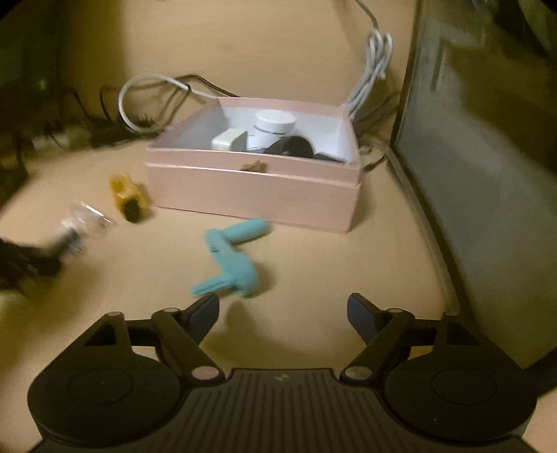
Of the spot at pixel [124, 282] and the spot at pixel [405, 158], is the latter farther from the camera? (yes/no)
Answer: Yes
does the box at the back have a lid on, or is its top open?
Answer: its top is open, and you can see a few things inside.
what depth is the spot at pixel [461, 290] at
(Unit: centimetres)
Answer: The spot at pixel [461, 290] sits 16.6 cm from the camera.
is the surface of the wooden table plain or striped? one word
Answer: plain
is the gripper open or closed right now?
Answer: it's open, with a wide gap between its two dark fingertips.
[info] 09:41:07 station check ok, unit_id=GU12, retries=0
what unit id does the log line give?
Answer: the unit id in the log is GU12.
